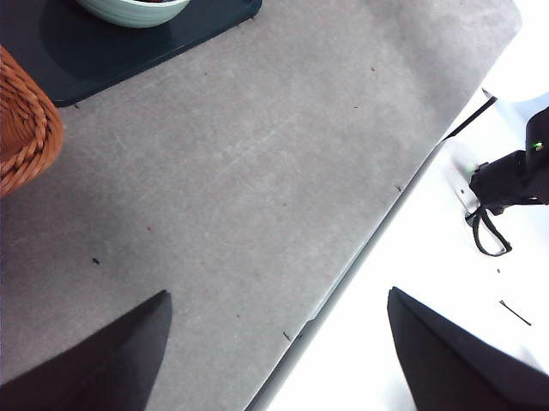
tool tip to the wicker basket near (21, 128)	20.5 cm
